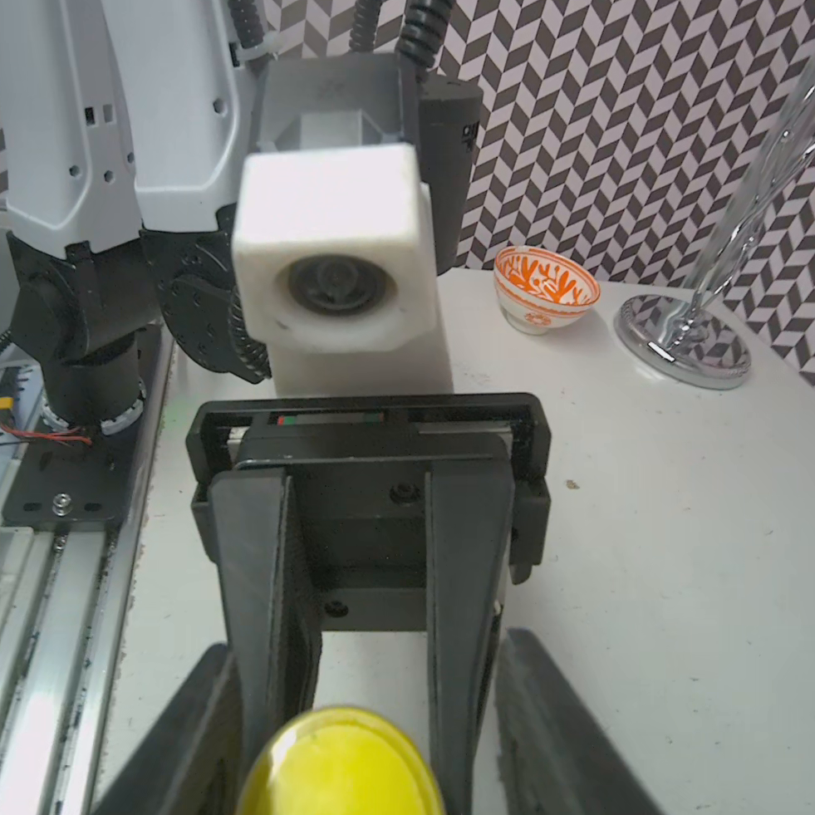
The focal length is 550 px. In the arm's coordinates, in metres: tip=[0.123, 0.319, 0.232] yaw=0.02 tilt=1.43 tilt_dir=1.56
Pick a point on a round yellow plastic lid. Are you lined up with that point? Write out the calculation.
Round yellow plastic lid: pixel (340, 771)
Going straight down, the gripper lands: below the picture
Offset right in the picture ≈ 0.000 m
Offset up in the picture ≈ -0.014 m (measured in the arm's xy plane; from this camera angle, the point appears above the landing spot)
Picture right, in the arm's axes = (cos(yaw), sin(yaw)) = (cos(0.02), sin(0.02)) = (1.000, 0.020)
Picture up, in the arm's axes = (-sin(yaw), cos(yaw)) = (-0.020, 1.000)
Move = offset right · picture right + offset up · picture up = 0.000 · (1.000, 0.020) + (-0.014) · (-0.020, 1.000) = (0.000, -0.014) m
Target = tip + move = (0.123, 0.319) + (0.000, -0.014) = (0.123, 0.305) m
Distance to move = √(0.000² + (-0.014)²) = 0.014 m
Lined up (within 0.02 m)? 0.014 < 0.02, so yes
